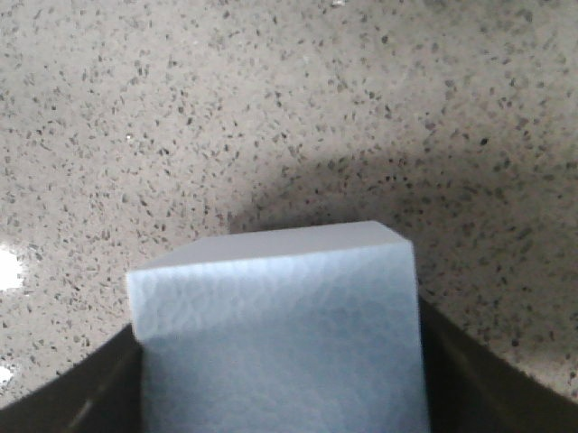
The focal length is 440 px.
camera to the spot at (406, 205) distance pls roughly 15.0 cm
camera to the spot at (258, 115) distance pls roughly 15.7 cm
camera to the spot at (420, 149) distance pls roughly 14.8 cm
